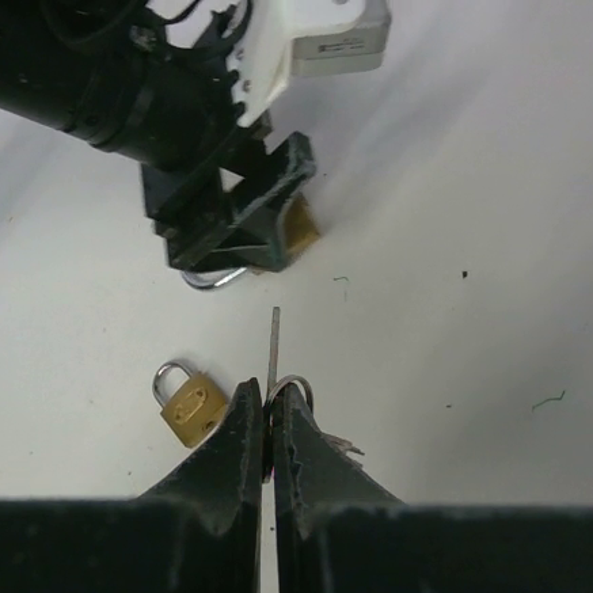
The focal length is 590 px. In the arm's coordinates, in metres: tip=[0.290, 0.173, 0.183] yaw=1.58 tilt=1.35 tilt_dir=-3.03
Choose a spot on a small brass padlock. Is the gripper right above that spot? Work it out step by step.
Small brass padlock: pixel (193, 410)
Where the gripper would land: (415, 497)
Error right in the image ≈ -0.127 m
Error up in the image ≈ 0.059 m
Image right, in the arm's axes = (cos(yaw), sin(yaw)) = (cos(1.58), sin(1.58)) = (-0.009, 1.000)
Image up, in the arm's axes = (-sin(yaw), cos(yaw)) = (-1.000, -0.009)
Move = error right * image right + error up * image up = -0.127 * (-0.009, 1.000) + 0.059 * (-1.000, -0.009) = (-0.058, -0.128) m
New position = tip + move = (0.290, 0.173) + (-0.058, -0.128) = (0.232, 0.045) m
Distance to move = sqrt((-0.058)^2 + (-0.128)^2) = 0.141 m
Lined up (within 0.02 m)? 0.141 >= 0.02, so no
